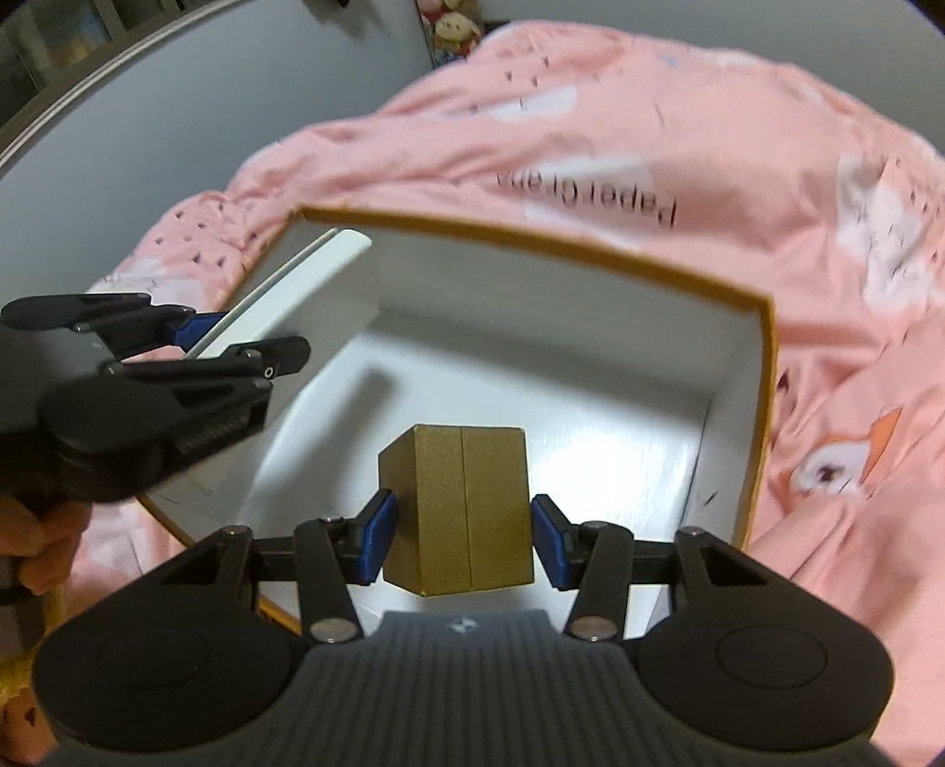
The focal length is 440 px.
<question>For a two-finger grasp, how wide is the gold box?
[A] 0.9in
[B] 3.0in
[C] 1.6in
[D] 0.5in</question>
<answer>C</answer>
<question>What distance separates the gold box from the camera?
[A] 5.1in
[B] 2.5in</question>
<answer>A</answer>
